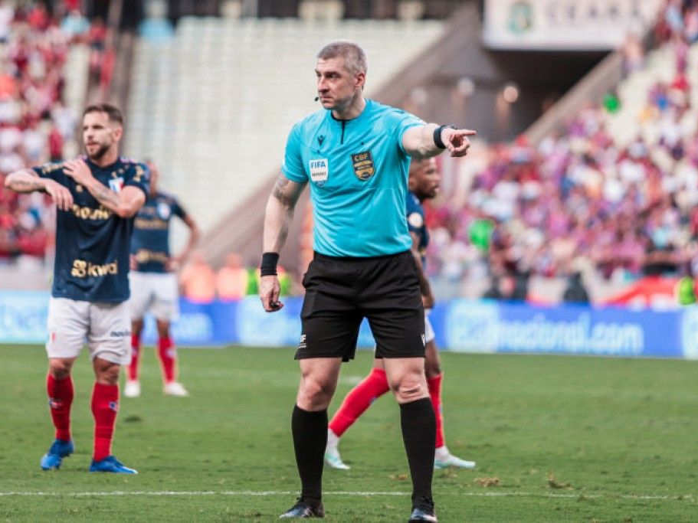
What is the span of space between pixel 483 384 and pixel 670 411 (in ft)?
23.5

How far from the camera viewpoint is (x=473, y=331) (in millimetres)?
53009

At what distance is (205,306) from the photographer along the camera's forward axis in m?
55.7

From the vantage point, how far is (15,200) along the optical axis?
67.8 meters

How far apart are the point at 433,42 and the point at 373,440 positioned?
2027 inches

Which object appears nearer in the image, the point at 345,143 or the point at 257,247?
the point at 345,143

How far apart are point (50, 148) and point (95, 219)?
171 feet

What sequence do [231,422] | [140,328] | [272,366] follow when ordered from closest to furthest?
1. [231,422]
2. [140,328]
3. [272,366]

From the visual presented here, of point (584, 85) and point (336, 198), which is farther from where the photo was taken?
point (584, 85)

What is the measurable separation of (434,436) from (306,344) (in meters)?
0.85

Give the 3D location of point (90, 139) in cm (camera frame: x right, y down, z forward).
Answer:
(-164, -77, 1910)

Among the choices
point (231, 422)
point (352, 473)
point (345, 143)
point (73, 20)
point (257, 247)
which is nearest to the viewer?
point (345, 143)

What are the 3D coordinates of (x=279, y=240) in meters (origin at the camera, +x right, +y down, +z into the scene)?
(-0.36, -0.11, 15.41)

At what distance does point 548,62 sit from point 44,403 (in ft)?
166

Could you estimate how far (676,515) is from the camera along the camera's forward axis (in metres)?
15.9

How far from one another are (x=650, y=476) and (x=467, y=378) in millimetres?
19363

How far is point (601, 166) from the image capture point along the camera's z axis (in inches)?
2448

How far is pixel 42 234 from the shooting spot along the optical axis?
216 feet

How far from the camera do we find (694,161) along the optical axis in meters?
58.9

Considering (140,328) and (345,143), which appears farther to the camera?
(140,328)

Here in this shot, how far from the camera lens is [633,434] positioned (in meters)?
25.8

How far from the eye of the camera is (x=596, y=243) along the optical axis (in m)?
57.2

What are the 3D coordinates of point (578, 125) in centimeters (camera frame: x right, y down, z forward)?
(511, -302, 6702)
